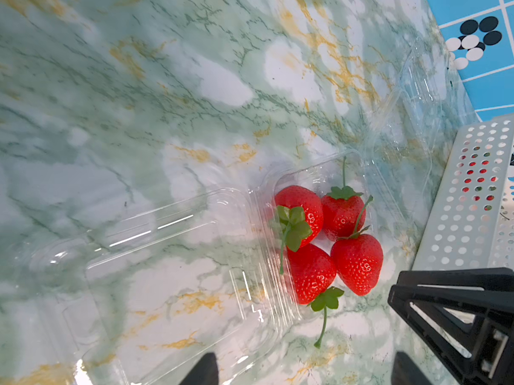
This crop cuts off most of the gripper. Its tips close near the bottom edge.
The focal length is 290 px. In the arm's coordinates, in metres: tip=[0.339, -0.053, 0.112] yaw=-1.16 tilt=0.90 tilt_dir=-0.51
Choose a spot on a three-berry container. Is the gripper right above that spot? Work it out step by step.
Three-berry container: pixel (165, 286)
Spot straight below the gripper: (178, 303)
Offset right in the image ≈ -0.007 m
Offset up in the image ≈ 0.011 m
Image right, in the arm's axes = (cos(yaw), sin(yaw)) = (cos(-1.16), sin(-1.16)) = (0.399, -0.917)
Image up, in the arm's axes = (-sin(yaw), cos(yaw)) = (0.917, 0.399)
Move = offset right * image right + offset up * image up = -0.007 * (0.399, -0.917) + 0.011 * (0.917, 0.399) = (0.007, 0.011) m
Goal = tip + move = (0.339, -0.053) + (0.007, 0.011) = (0.346, -0.042) m
Length of the move = sqrt(0.007^2 + 0.011^2) = 0.013 m
Lined up (within 0.02 m)? 0.013 < 0.02, so yes
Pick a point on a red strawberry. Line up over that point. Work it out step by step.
Red strawberry: pixel (293, 197)
Spot straight below the gripper: (178, 303)
Offset right in the image ≈ 0.065 m
Offset up in the image ≈ 0.059 m
Image right, in the arm's axes = (cos(yaw), sin(yaw)) = (cos(-1.16), sin(-1.16)) = (0.399, -0.917)
Image up, in the arm's axes = (-sin(yaw), cos(yaw)) = (0.917, 0.399)
Move = offset right * image right + offset up * image up = 0.065 * (0.399, -0.917) + 0.059 * (0.917, 0.399) = (0.080, -0.036) m
Goal = tip + move = (0.339, -0.053) + (0.080, -0.036) = (0.419, -0.089) m
Length of the move = sqrt(0.080^2 + (-0.036)^2) = 0.088 m
Lined up to begin with (within 0.02 m)? 0.088 >= 0.02, so no
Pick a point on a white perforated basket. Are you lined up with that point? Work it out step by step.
White perforated basket: pixel (477, 233)
Spot straight below the gripper: (178, 303)
Offset right in the image ≈ 0.315 m
Offset up in the image ≈ 0.025 m
Image right, in the arm's axes = (cos(yaw), sin(yaw)) = (cos(-1.16), sin(-1.16)) = (0.399, -0.917)
Image up, in the arm's axes = (-sin(yaw), cos(yaw)) = (0.917, 0.399)
Move = offset right * image right + offset up * image up = 0.315 * (0.399, -0.917) + 0.025 * (0.917, 0.399) = (0.149, -0.279) m
Goal = tip + move = (0.339, -0.053) + (0.149, -0.279) = (0.488, -0.332) m
Length of the move = sqrt(0.149^2 + (-0.279)^2) = 0.316 m
Lined up (within 0.02 m)? 0.316 >= 0.02, so no
